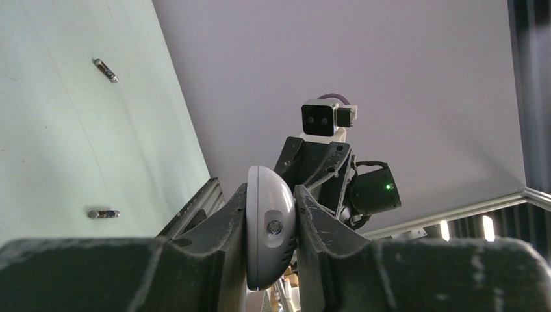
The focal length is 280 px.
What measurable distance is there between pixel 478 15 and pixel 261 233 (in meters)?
0.921

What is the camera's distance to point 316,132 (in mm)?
351

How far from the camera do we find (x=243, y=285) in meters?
0.107

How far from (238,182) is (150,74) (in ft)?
1.282

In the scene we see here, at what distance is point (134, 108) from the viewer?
0.484 m

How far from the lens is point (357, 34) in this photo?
749mm

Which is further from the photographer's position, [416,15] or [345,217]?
[416,15]

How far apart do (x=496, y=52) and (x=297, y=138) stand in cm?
75.7

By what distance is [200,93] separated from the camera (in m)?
0.784

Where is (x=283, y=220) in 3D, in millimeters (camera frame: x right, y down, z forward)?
(2, 24, 105)

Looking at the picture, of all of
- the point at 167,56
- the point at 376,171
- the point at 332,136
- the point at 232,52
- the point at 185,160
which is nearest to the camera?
the point at 332,136

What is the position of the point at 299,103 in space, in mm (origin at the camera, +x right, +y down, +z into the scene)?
(61, -150, 789)

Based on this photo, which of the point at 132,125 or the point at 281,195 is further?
the point at 132,125

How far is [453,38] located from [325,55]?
34.8 cm

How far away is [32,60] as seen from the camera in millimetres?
299

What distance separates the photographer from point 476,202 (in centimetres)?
84.5

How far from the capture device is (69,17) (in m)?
0.378

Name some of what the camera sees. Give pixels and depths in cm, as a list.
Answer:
- batteries [104, 69]: 41.6 cm
